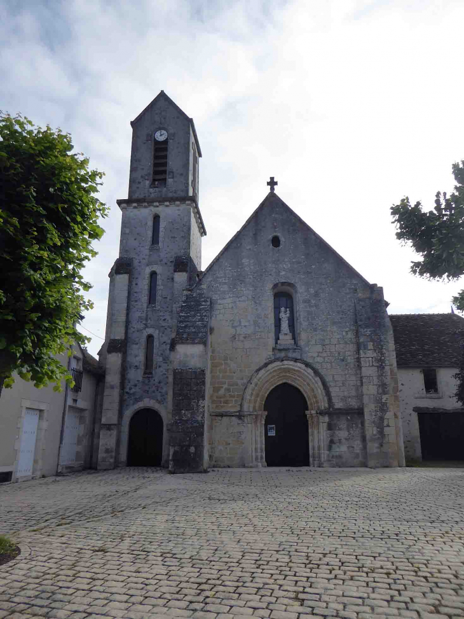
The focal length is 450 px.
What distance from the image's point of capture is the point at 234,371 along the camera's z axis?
1583cm

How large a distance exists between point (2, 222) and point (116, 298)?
1308cm

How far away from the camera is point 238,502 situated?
8.98 m

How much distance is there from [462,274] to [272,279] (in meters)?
6.88

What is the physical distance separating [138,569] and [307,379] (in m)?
11.0

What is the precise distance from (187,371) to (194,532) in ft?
26.3

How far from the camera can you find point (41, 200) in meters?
7.43

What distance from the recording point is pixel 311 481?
38.2 feet

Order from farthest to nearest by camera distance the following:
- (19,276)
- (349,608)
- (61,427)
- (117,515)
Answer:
(61,427) > (117,515) > (19,276) > (349,608)

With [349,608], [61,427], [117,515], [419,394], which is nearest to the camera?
[349,608]

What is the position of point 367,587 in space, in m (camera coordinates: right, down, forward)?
(1.36, 2.80, 4.50)

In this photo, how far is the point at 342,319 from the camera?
15.9 metres

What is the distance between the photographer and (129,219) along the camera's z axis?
21.0 meters

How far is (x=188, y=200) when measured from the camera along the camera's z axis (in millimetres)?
20781

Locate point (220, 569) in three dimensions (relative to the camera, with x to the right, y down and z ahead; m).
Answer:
(-0.13, 2.95, 5.08)

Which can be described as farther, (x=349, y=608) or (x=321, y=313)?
(x=321, y=313)

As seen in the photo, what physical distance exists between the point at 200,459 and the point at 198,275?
9.51 meters

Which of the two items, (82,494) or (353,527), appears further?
(82,494)

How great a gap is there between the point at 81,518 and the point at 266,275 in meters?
10.9

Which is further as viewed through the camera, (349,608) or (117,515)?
(117,515)

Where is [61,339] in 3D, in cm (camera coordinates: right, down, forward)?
(-294, 52, 773)

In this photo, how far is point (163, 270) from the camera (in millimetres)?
20031

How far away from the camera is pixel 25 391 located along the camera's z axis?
1352cm
